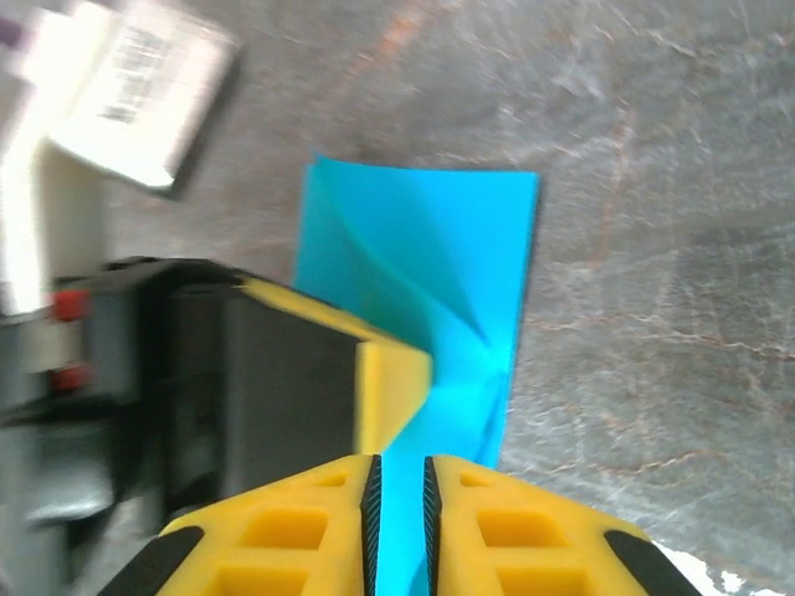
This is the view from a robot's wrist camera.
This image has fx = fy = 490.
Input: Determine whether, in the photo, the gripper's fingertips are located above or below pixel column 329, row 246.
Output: below
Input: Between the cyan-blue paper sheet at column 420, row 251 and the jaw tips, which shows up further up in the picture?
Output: the cyan-blue paper sheet at column 420, row 251
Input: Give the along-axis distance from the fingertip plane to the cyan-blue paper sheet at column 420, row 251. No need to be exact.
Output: 0.08 meters
